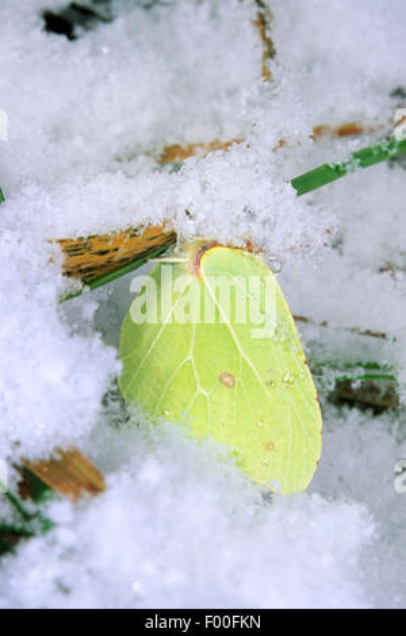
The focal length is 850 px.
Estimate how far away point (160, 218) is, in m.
0.11
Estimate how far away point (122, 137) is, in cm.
12.3
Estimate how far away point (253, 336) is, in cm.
10.1
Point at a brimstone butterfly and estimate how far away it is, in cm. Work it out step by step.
Position in the image: (225, 363)
Edges: (160, 263), (306, 485)
Size in pixels = sqrt((306 - 160)^2 + (485 - 263)^2) = 266 px
Physical size ≈ 3.2 cm
Distance = focal length * physical size / size in pixels = 850 * 3.2 / 266 = 10.2 cm
